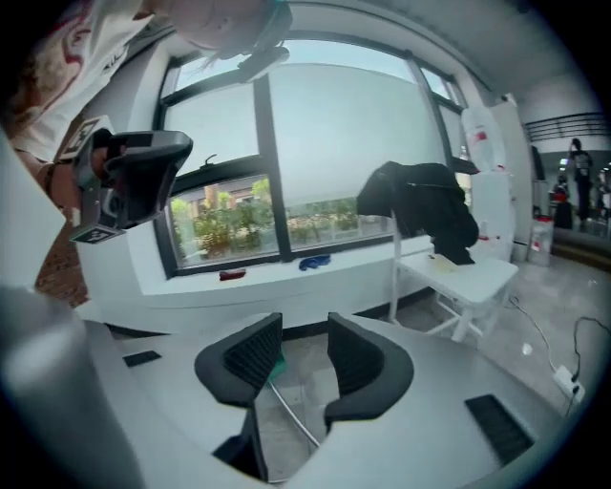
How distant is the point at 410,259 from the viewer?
0.573 meters

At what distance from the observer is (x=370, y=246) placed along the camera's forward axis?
3.366 ft

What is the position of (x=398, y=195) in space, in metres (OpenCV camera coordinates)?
(0.383, -0.184, 0.508)

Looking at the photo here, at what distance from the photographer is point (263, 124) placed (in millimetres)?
806

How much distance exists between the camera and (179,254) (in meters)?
0.966

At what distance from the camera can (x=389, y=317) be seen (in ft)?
2.310

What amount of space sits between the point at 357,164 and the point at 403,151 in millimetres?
521

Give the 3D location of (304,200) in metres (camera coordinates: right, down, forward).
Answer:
(0.003, -0.286, 0.992)

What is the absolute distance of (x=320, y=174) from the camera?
0.973m

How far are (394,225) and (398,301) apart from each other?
1.874 ft

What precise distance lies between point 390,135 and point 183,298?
1927 millimetres

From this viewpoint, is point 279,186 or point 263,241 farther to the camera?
point 263,241

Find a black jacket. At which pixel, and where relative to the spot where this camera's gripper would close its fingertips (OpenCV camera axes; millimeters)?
(425,216), offset (529, -158, 403)

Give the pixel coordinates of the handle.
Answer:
(291,414)

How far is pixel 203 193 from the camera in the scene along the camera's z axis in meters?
0.922

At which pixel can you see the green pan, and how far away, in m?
(279, 366), 0.547 m

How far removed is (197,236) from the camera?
3.178ft

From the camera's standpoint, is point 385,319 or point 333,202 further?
point 333,202

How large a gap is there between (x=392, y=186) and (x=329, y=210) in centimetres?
54.7
